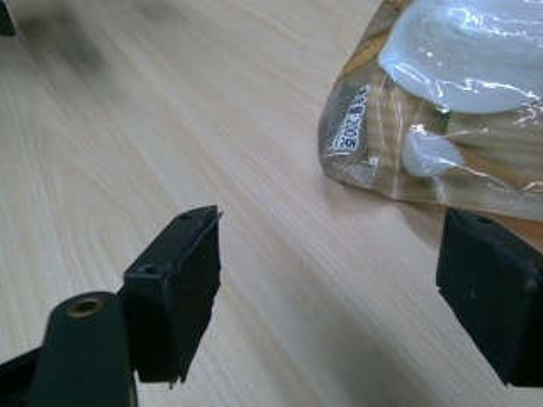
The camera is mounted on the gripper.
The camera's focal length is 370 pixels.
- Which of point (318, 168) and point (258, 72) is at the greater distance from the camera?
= point (258, 72)
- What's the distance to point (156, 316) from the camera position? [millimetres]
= 66
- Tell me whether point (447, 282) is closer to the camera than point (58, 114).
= yes
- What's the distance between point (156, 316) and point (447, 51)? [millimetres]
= 162
